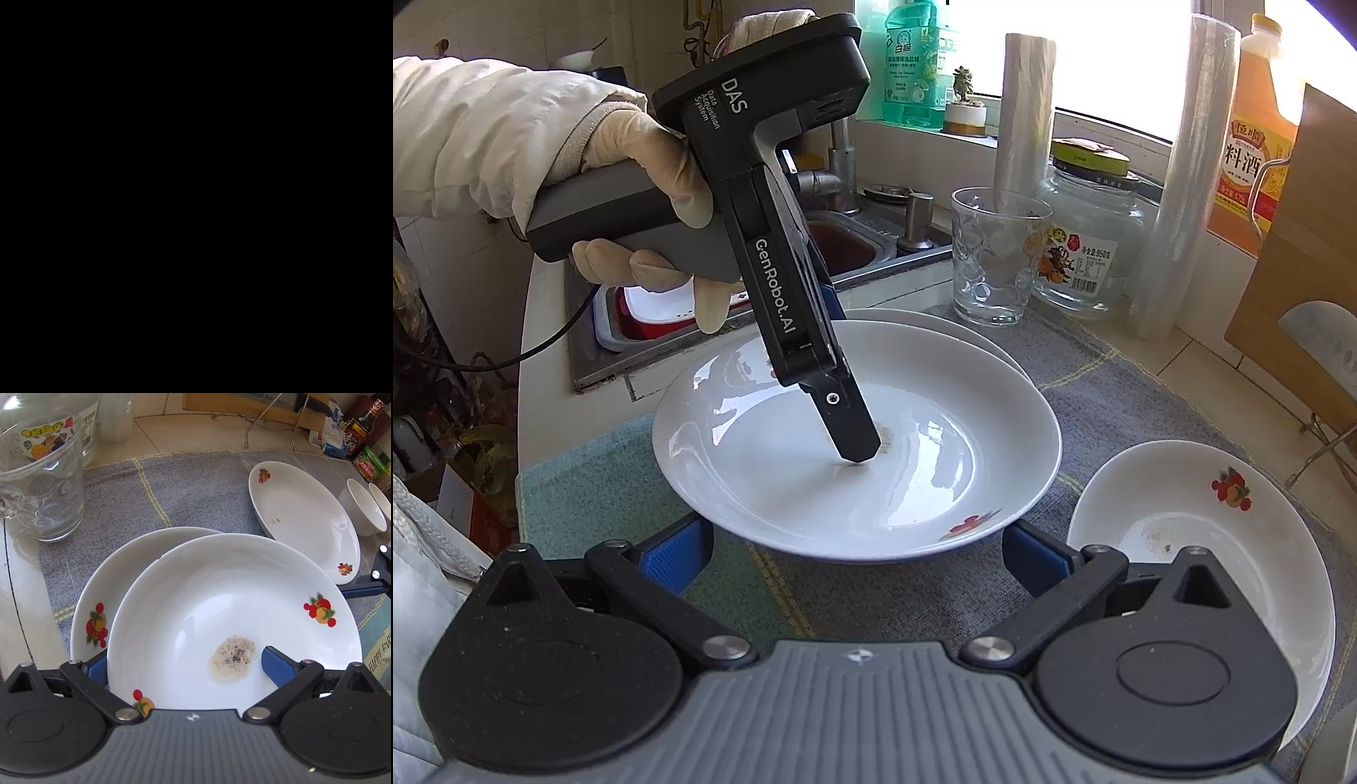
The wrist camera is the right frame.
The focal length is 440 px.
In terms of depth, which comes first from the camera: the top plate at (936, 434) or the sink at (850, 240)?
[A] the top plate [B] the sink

[A] the top plate

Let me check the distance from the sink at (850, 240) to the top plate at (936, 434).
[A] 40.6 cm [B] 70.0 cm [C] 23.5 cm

[A] 40.6 cm

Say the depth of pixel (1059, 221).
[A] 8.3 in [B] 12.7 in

[B] 12.7 in

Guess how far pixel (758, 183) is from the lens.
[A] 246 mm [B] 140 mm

[B] 140 mm

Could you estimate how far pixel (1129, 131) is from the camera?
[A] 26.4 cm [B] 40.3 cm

[B] 40.3 cm

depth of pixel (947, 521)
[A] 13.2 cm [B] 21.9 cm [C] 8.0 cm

[A] 13.2 cm

